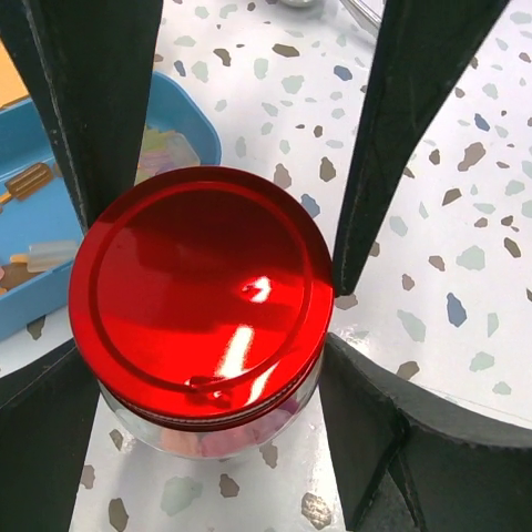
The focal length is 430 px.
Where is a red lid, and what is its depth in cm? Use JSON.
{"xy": [200, 294], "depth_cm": 9.7}
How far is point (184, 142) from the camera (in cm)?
26.6
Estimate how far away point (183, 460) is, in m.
0.204
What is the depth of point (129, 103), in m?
0.113
